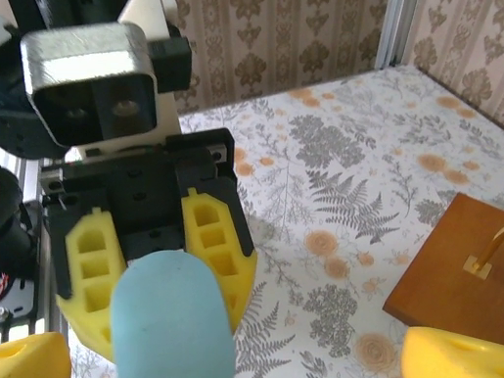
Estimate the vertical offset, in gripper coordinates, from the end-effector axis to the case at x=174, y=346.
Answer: Down by 2.4 cm
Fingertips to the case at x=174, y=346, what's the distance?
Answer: About 4.0 cm
